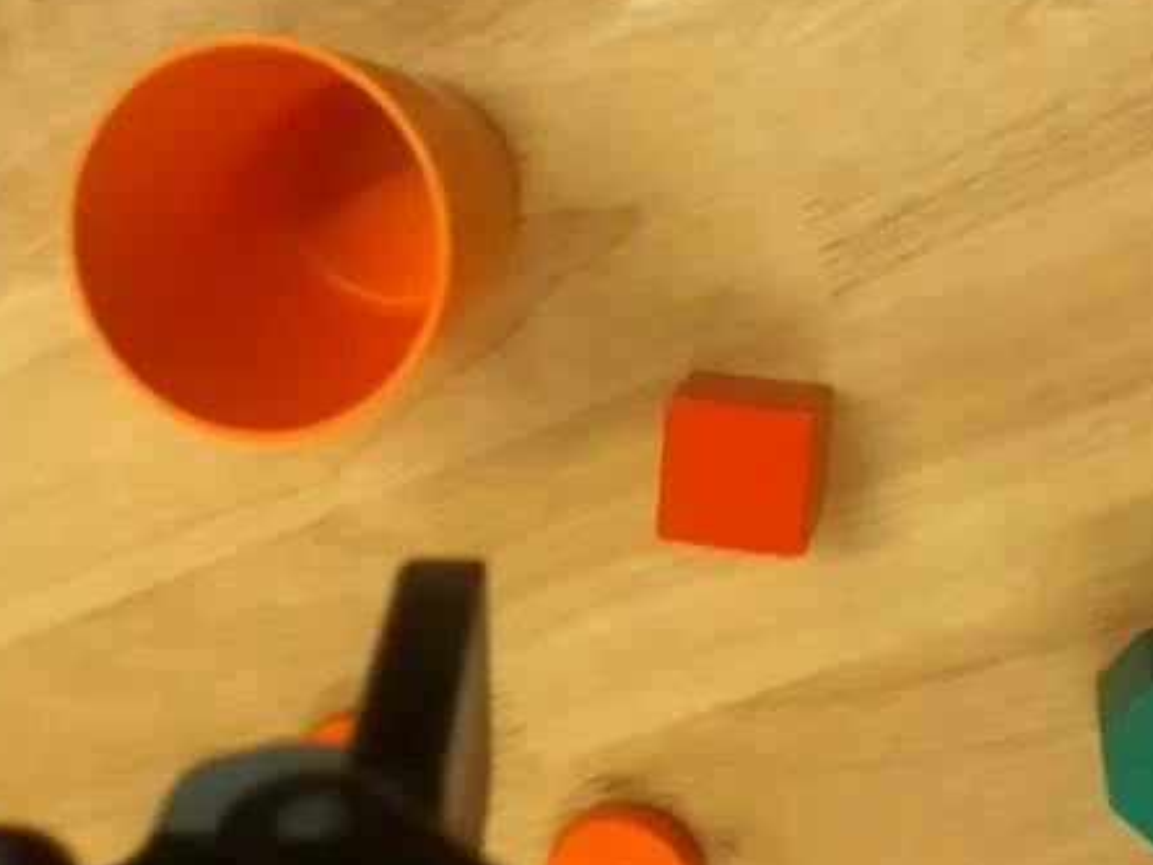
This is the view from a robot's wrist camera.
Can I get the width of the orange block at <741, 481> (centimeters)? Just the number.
3.5
